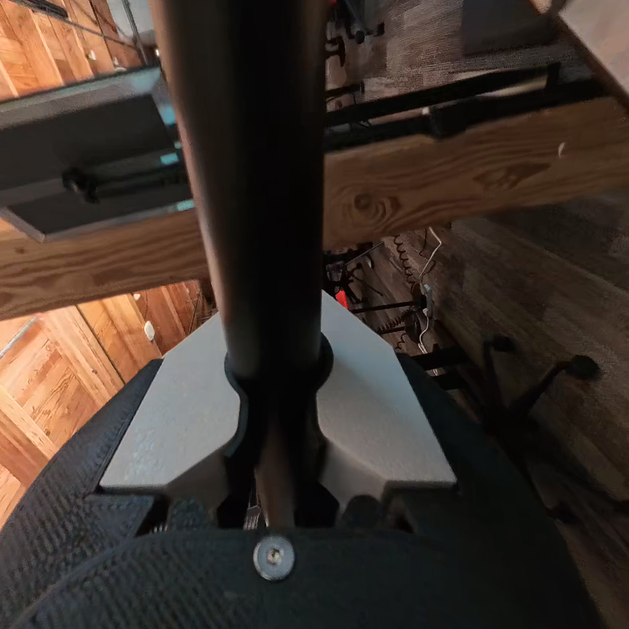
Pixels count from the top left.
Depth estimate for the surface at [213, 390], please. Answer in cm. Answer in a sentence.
Looking through the camera, the surface at [213, 390] is about 8 centimeters away.

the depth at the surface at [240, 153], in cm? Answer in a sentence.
The depth of the surface at [240, 153] is 5 centimeters.

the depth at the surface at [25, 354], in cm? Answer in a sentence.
The surface at [25, 354] sits 309 centimeters from the camera.

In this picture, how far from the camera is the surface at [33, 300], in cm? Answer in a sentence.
The z-distance from the camera to the surface at [33, 300] is 66 centimeters.

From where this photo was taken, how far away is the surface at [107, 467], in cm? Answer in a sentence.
The camera is separated from the surface at [107, 467] by 6 centimeters.

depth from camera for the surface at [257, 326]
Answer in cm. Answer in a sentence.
Looking through the camera, the surface at [257, 326] is about 7 centimeters away.

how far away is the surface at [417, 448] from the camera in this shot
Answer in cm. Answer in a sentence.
The camera is separated from the surface at [417, 448] by 7 centimeters.

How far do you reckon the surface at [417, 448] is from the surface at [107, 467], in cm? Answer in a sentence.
The distance separating the surface at [417, 448] and the surface at [107, 467] is roughly 6 centimeters.

